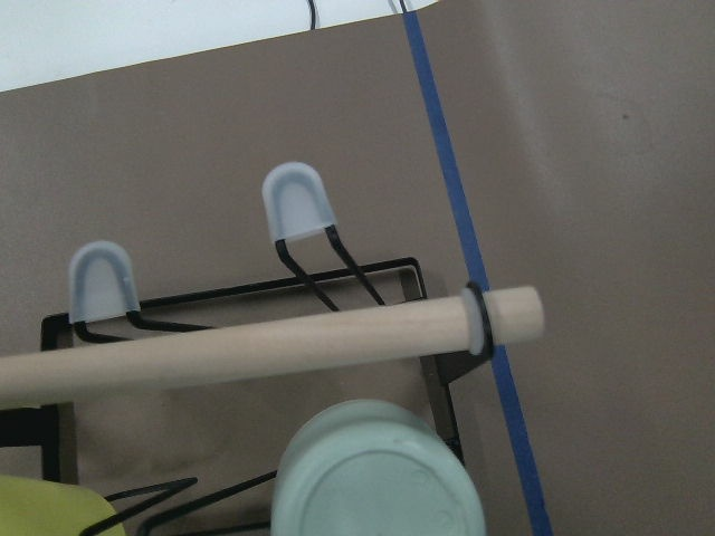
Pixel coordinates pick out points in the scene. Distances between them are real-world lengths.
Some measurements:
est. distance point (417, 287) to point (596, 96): 7 inches
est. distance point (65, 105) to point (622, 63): 15 inches
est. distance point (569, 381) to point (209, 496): 8 inches
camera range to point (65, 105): 15 inches
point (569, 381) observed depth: 12 inches
